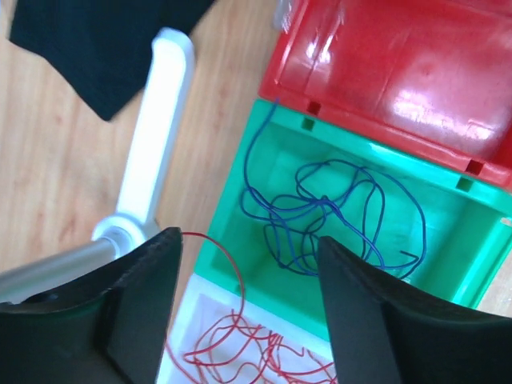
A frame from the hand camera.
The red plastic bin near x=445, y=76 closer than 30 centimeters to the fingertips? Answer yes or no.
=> Yes
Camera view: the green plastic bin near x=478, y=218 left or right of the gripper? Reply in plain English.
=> Right.
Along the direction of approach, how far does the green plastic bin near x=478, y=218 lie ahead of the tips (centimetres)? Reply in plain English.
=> 5.4 centimeters forward.
